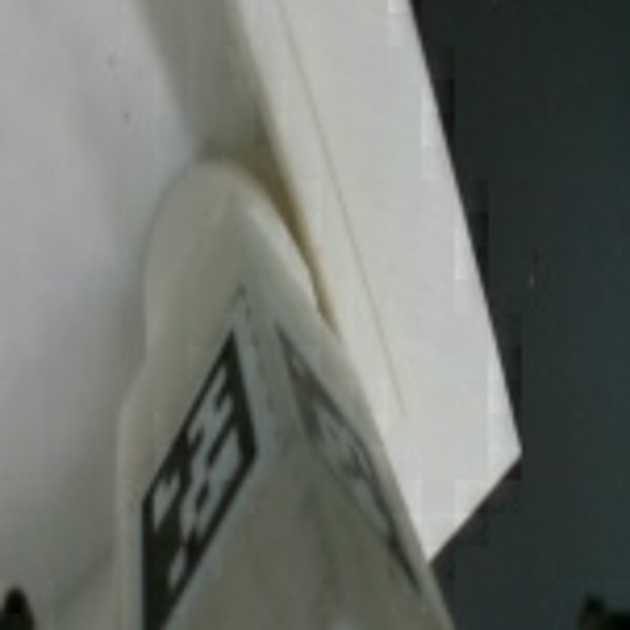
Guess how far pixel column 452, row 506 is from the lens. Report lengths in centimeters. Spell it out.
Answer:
Fourteen centimetres
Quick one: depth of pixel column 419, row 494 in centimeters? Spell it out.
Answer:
Fourteen centimetres
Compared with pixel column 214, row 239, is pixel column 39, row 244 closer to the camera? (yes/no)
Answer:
No
